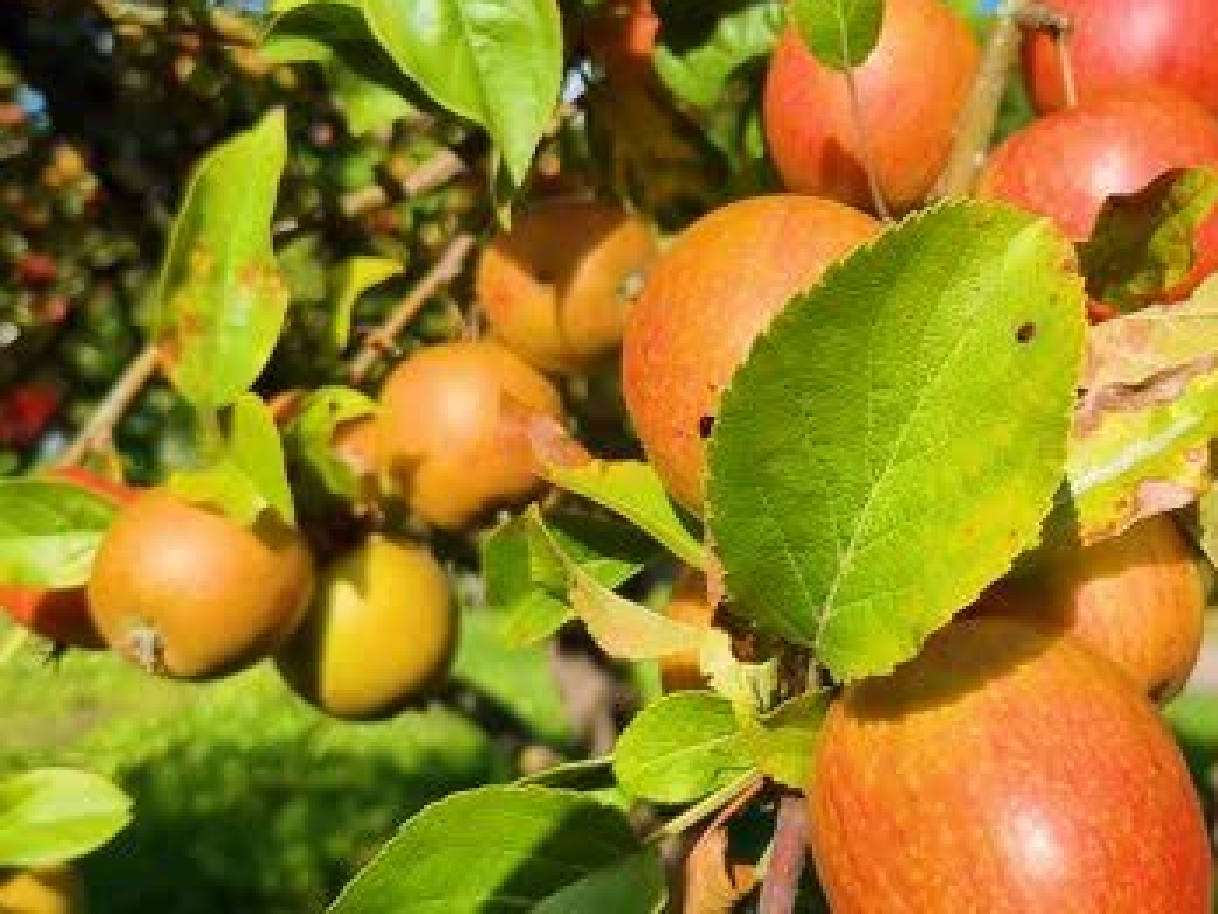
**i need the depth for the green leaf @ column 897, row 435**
17.2 inches

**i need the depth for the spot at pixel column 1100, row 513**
18.5 inches

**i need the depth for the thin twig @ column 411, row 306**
28.0 inches

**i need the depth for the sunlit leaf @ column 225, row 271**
24.8 inches

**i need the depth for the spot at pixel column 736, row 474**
17.2 inches

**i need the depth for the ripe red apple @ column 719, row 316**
19.2 inches

